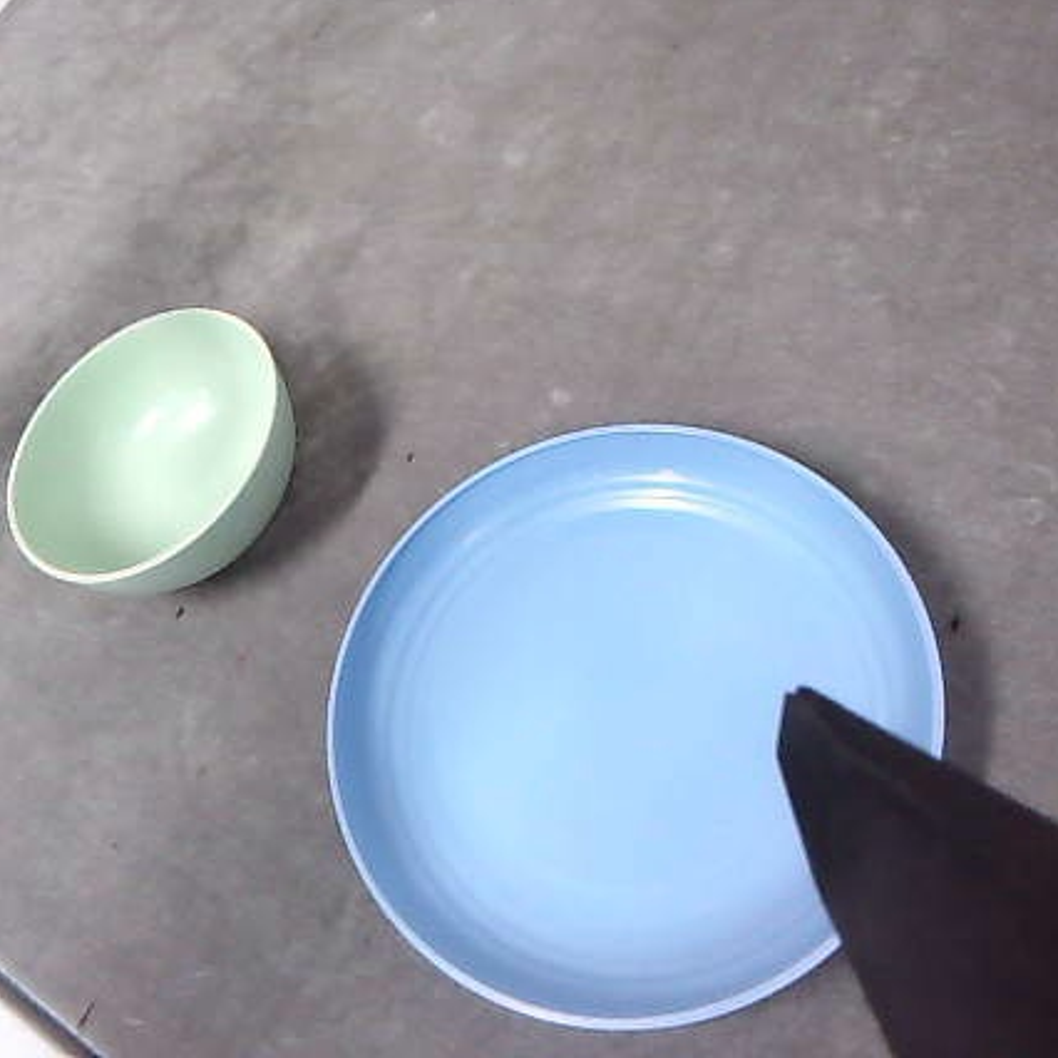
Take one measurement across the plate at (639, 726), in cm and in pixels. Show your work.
True size ≈ 19.7 cm
Edges: (478, 995), (773, 452)
Apparent size = sqrt((773 - 478)^2 + (995 - 452)^2) = 618 px
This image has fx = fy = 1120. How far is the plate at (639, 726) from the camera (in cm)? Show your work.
Distance = focal length * true size / apparent size = 1120 * 19.7 / 618 = 35.7 cm
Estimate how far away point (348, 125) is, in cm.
61.2
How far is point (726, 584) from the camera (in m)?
0.384
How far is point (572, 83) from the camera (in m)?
0.551
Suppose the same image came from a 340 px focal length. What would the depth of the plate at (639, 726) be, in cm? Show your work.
Distance = focal length * true size / apparent size = 340 * 19.7 / 618 = 10.8 cm
